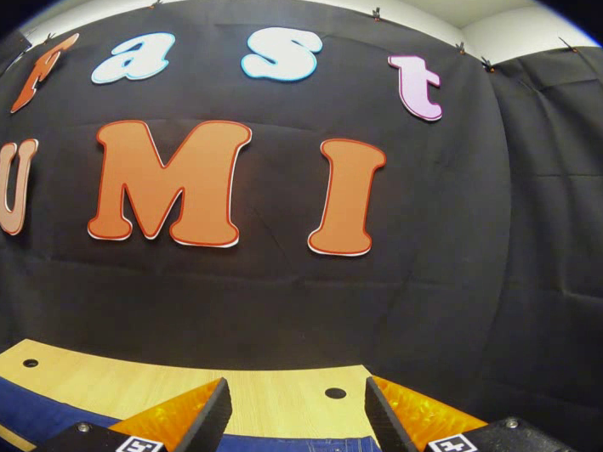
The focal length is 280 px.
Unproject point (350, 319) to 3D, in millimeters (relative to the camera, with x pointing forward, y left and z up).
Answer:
(625, -125, -259)

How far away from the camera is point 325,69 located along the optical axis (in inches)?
20.57

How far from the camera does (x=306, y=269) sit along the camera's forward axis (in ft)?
1.908

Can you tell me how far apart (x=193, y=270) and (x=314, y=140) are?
0.399 meters

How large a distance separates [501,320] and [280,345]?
0.594 meters

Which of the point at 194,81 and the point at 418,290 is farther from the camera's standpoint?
the point at 418,290

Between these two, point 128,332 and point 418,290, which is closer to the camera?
point 128,332

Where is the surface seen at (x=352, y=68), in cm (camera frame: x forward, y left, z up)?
(53.5, -12.2, 43.1)

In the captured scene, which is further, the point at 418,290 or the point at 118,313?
the point at 418,290

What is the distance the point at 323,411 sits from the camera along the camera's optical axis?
0.450 metres

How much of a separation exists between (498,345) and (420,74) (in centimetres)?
83.4

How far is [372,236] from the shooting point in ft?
1.976

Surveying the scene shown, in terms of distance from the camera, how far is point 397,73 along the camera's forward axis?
0.556 m

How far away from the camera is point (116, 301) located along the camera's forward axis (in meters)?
0.499

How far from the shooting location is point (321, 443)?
0.336 m

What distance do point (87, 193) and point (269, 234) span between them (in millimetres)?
426

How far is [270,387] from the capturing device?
54.2 cm

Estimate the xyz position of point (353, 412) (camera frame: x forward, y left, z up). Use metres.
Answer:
(0.449, -0.120, -0.454)

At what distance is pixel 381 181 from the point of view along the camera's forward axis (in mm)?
588

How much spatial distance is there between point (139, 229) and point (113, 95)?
369 mm

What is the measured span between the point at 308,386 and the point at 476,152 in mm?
817
